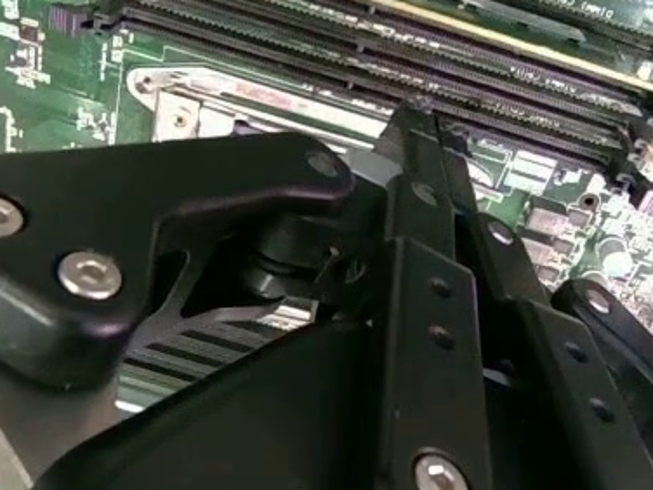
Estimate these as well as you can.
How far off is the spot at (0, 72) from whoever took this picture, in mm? 191
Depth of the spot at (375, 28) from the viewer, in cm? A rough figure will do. 17
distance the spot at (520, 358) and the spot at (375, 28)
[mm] 103
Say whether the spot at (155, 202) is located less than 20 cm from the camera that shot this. Yes
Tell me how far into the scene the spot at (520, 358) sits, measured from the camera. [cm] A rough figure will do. 9
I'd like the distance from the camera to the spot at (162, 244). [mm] 87
